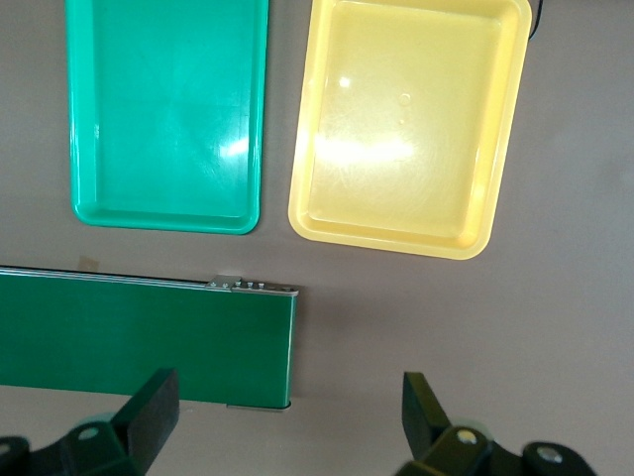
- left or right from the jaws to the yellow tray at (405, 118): Right
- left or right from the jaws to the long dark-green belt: Left
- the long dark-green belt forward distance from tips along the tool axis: 31.3 centimeters
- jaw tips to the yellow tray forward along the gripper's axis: 36.2 centimeters
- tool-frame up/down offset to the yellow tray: Up by 17.9 centimeters
